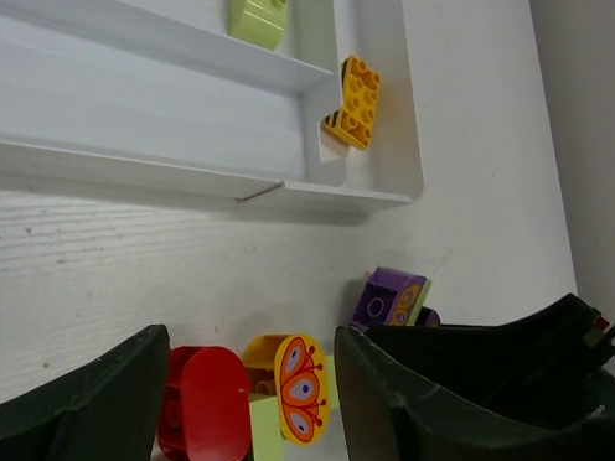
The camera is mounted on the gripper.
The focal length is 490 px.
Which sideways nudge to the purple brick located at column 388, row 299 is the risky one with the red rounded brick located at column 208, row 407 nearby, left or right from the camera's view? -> Left
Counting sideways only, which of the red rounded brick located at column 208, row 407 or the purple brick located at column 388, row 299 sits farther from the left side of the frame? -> The purple brick
